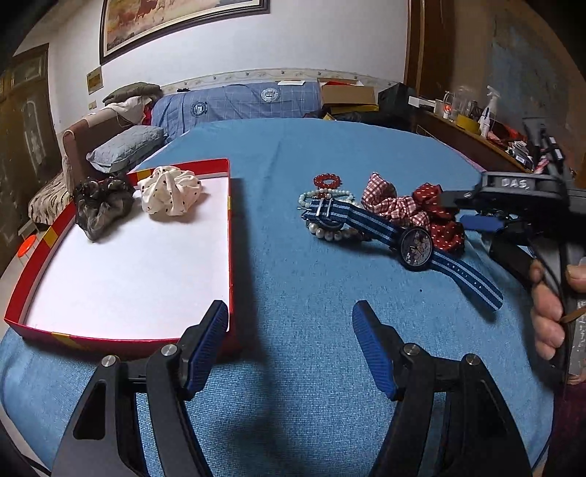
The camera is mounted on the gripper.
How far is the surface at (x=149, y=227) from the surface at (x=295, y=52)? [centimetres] Looks like 192.3 cm.
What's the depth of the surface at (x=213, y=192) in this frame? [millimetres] 278 mm from the camera.
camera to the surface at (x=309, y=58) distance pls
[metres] I'd say 1.370 m.
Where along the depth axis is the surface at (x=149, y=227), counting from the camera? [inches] It's 8.6 in away.
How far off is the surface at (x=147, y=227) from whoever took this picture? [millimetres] Depth: 218 mm.
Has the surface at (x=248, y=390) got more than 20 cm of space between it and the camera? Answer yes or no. No.
